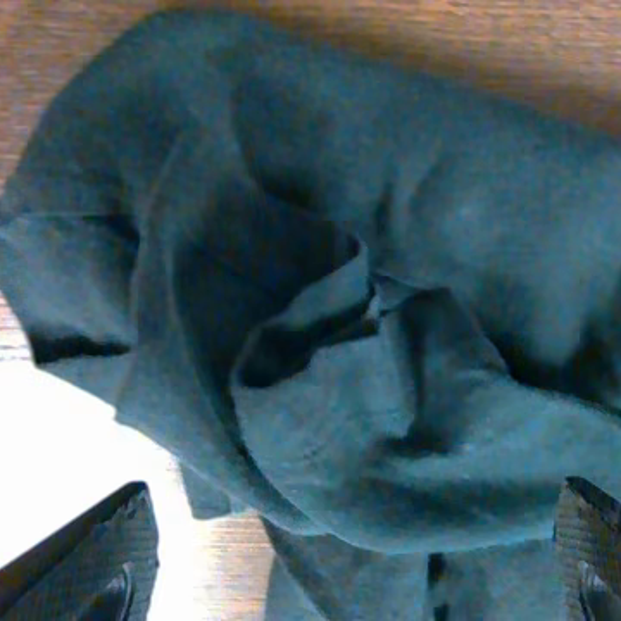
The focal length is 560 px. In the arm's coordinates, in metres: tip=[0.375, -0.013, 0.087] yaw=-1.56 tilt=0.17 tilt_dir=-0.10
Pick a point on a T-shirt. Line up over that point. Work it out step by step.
T-shirt: pixel (425, 301)
Spot straight below the gripper: (354, 359)
Error right in the image ≈ 0.023 m
Error up in the image ≈ 0.011 m
Image right, in the arm's axes = (cos(yaw), sin(yaw)) = (cos(-1.56), sin(-1.56)) = (0.011, -1.000)
Image up, in the arm's axes = (-sin(yaw), cos(yaw)) = (1.000, 0.011)
Move = error right × image right + error up × image up = 0.023 × (0.011, -1.000) + 0.011 × (1.000, 0.011) = (0.011, -0.023) m
Goal = tip + move = (0.375, -0.013) + (0.011, -0.023) = (0.386, -0.036) m
Length of the move = √(0.011² + (-0.023)²) = 0.025 m
Lined up before the move (within 0.02 m)? 0.025 ≥ 0.02, so no
